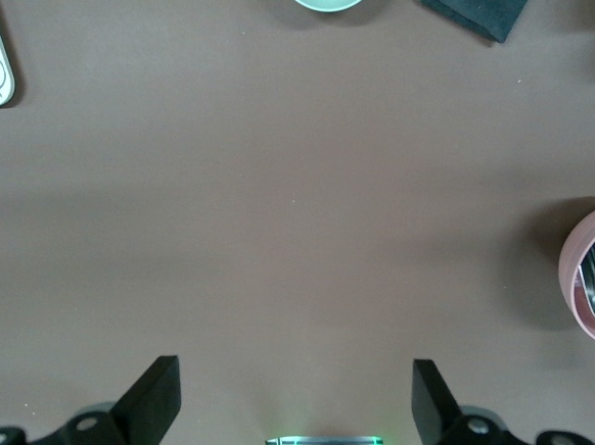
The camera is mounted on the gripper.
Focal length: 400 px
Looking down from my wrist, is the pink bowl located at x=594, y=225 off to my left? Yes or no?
No
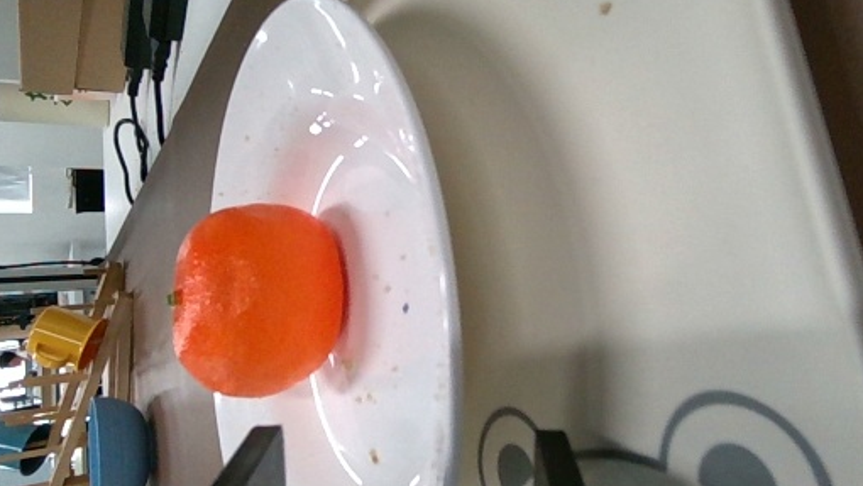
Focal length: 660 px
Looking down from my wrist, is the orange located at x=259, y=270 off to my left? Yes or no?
Yes
